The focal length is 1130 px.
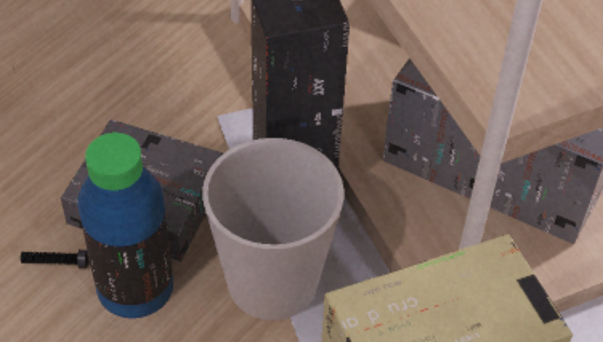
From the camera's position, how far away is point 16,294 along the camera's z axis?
2.289ft

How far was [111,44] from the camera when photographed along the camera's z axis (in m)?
0.84

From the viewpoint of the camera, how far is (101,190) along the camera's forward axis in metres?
0.61

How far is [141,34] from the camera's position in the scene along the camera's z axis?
2.780 ft

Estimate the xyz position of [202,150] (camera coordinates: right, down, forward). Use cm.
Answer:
(-6.5, -1.4, 73.8)

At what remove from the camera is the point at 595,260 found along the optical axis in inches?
27.68

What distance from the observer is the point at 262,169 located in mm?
673

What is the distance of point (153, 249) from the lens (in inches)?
25.41

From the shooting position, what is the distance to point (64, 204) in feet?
2.35

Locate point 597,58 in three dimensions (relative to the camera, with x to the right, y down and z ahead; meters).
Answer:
(0.143, -0.054, 0.561)
